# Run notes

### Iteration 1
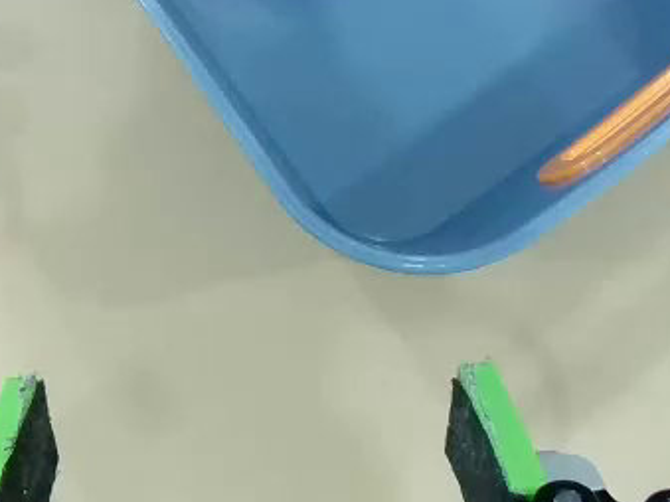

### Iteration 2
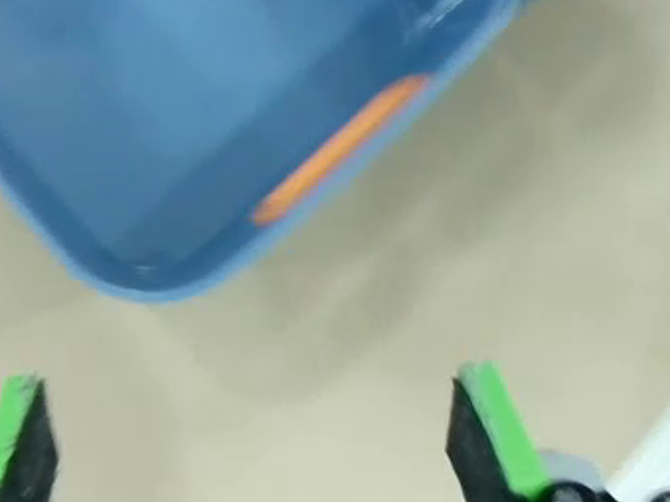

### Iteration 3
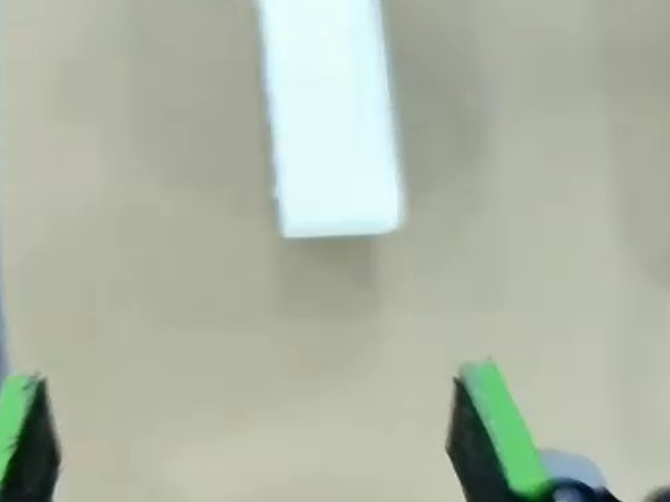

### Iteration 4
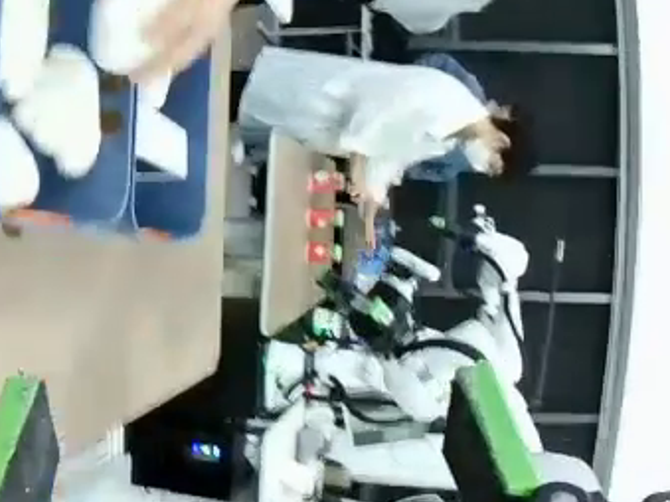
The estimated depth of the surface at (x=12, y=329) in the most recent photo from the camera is 22.0 inches.
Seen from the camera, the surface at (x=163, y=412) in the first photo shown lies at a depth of 10.0 inches.
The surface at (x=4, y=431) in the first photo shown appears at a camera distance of 4.6 inches.
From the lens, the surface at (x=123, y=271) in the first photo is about 10.1 inches away.
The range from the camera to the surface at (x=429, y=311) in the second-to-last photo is 14.4 inches.
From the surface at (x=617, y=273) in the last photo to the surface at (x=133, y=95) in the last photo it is 164.3 inches.
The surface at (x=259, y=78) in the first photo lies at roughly 10.3 inches from the camera.
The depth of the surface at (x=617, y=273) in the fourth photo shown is 167.5 inches.
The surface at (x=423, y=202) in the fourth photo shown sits 169.0 inches from the camera.
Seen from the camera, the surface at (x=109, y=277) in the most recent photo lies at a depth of 29.1 inches.
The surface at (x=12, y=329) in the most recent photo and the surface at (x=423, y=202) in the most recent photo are 151.1 inches apart.
